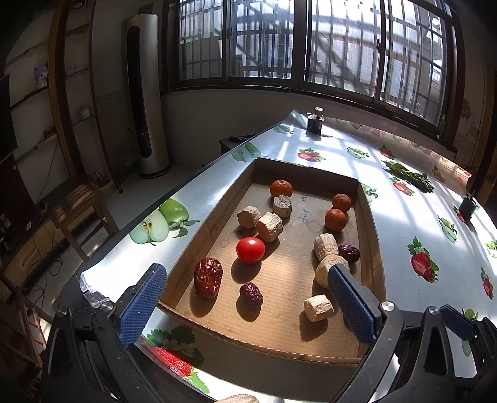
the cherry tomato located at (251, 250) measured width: 3.2 centimetres.
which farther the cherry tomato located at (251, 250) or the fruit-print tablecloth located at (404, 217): The fruit-print tablecloth.
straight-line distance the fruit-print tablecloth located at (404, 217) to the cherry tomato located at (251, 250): 31.5 centimetres.
